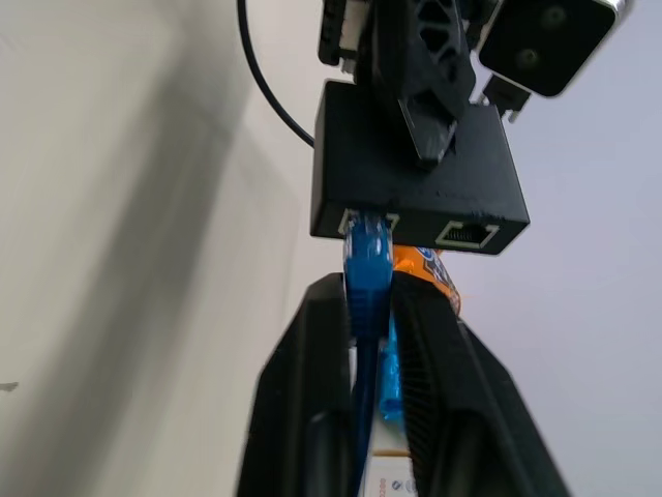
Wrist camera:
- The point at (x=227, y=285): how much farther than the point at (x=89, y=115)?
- about 2.4 inches
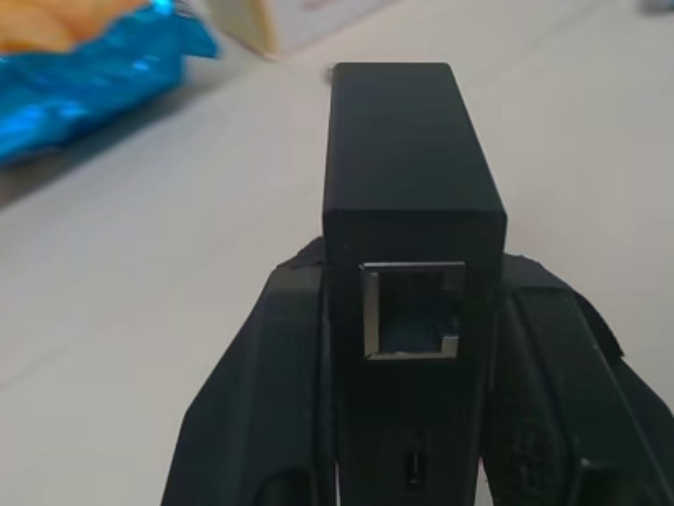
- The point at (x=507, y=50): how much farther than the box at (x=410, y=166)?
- about 8.1 inches
